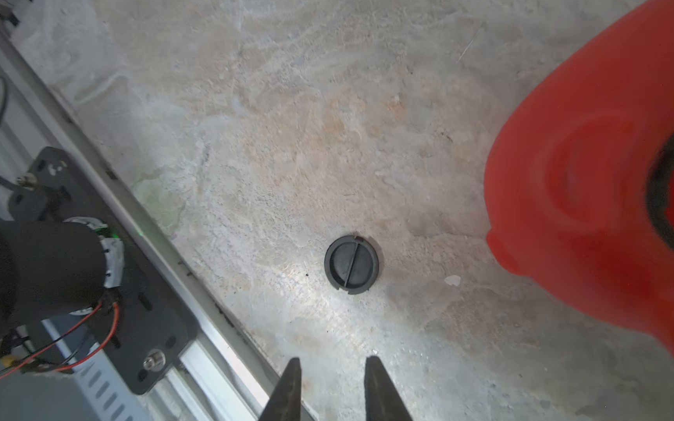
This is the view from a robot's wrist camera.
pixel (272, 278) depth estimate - 0.191 meters
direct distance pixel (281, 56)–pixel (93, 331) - 0.249 meters
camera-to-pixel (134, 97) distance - 0.225 meters
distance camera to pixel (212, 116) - 0.209 meters
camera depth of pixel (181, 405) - 0.196 meters
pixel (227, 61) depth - 0.209 meters
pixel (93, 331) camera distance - 0.204 meters
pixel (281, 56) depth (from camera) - 0.200 meters
